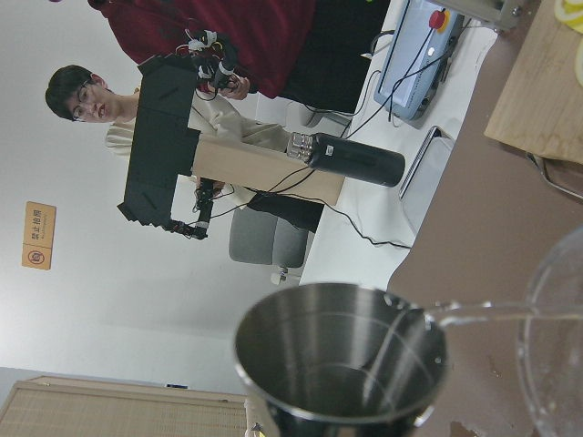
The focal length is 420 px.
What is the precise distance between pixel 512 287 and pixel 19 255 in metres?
2.635

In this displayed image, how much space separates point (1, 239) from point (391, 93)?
7.676 ft

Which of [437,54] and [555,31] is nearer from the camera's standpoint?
[555,31]

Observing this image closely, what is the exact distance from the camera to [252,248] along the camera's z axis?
90.46 inches

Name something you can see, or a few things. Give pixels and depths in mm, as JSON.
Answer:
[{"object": "wine", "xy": [483, 313], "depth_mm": 395}]

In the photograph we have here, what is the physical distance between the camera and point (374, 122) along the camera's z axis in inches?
39.69

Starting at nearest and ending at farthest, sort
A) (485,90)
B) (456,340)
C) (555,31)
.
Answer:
(555,31) < (456,340) < (485,90)

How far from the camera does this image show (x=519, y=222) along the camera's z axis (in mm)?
375

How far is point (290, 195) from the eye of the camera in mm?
1106

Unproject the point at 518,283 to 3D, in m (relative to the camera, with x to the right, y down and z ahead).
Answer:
(0.195, 0.054, 0.363)

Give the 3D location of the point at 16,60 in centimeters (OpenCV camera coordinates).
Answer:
(-136.9, -79.9, 209.5)

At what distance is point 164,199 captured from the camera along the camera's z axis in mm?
1083

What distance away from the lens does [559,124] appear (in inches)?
13.14

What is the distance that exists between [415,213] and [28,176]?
2247mm

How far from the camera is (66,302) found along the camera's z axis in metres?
2.493

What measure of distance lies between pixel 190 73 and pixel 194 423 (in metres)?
1.519

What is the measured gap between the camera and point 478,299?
406 mm

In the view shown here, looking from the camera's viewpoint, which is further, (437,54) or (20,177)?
(20,177)
